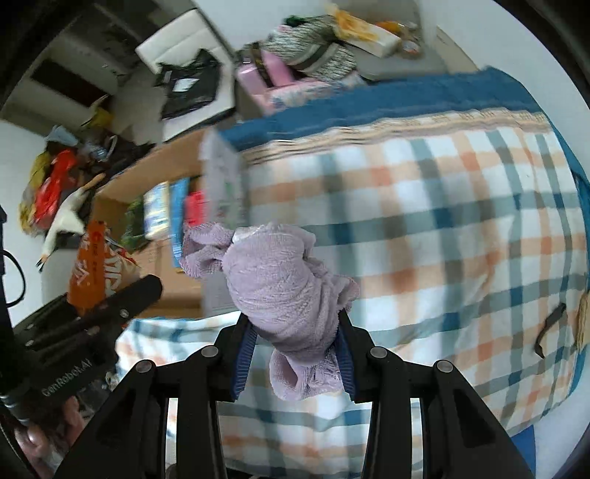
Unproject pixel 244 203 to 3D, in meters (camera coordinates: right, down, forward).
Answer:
(-0.077, -0.074, 0.346)

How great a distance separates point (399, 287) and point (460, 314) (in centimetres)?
10.0

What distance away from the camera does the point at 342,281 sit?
0.375 ft

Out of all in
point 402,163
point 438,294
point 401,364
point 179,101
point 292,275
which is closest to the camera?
point 401,364

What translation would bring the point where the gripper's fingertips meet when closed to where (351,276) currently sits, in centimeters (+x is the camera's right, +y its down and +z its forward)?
(7.4, -0.3, 16.1)

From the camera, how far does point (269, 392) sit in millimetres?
298

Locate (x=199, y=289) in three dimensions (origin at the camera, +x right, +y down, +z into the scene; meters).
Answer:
(-0.155, 0.064, 0.349)

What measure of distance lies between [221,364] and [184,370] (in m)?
0.014

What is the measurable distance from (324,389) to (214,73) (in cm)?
126.2

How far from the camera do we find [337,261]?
0.298 meters

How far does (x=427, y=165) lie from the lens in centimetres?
26.8

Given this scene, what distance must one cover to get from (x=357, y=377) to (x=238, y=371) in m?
0.042

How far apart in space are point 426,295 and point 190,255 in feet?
0.896

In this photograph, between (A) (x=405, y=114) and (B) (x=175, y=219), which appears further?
(B) (x=175, y=219)

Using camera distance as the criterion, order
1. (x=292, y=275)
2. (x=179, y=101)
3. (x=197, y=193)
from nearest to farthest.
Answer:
(x=292, y=275) → (x=197, y=193) → (x=179, y=101)

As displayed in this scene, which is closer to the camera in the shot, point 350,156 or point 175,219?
point 350,156

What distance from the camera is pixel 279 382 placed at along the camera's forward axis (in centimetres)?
11.1

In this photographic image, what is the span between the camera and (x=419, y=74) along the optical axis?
1.946ft

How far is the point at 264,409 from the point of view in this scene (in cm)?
29.6

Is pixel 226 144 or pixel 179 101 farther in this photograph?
pixel 179 101

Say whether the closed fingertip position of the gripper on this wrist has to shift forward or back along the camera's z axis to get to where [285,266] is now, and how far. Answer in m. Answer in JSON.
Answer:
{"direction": "back", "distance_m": 0.039}

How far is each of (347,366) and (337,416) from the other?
0.282 meters

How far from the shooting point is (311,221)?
1.034 feet

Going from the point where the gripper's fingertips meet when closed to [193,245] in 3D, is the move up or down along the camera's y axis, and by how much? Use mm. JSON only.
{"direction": "up", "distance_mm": 39}

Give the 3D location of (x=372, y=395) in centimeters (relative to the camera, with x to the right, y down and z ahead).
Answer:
(2.6, 4.8, 6.1)

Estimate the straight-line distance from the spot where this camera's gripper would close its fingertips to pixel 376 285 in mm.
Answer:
182

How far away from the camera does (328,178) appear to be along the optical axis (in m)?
0.313
